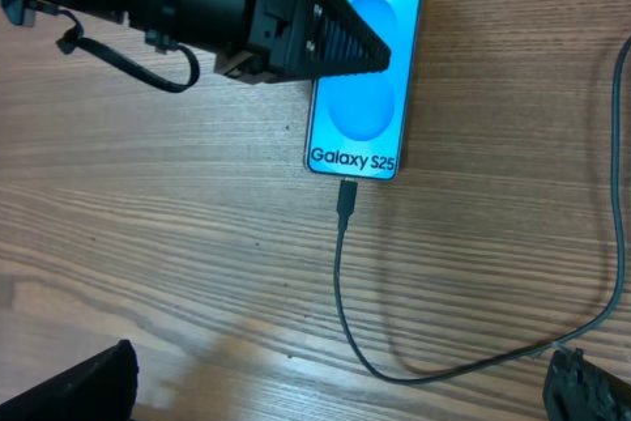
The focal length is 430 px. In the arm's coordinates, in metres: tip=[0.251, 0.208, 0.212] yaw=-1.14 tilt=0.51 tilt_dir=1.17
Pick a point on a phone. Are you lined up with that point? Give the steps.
Phone: pixel (359, 102)
Going straight down, the gripper lands at: (454, 246)
Offset right in the image ≈ -0.068 m
Offset up in the image ≈ 0.104 m
Image right, in the arm's axes = (cos(yaw), sin(yaw)) = (cos(-1.14), sin(-1.14)) = (0.418, -0.909)
Image up, in the arm's axes = (-sin(yaw), cos(yaw)) = (0.909, 0.418)
Move = offset right × image right + offset up × image up = -0.068 × (0.418, -0.909) + 0.104 × (0.909, 0.418) = (0.066, 0.105) m
New position = tip + move = (0.251, 0.208) + (0.066, 0.105) = (0.317, 0.313) m
Distance to move = √(0.066² + 0.105²) = 0.124 m
Lined up (within 0.02 m)? 0.124 ≥ 0.02, so no
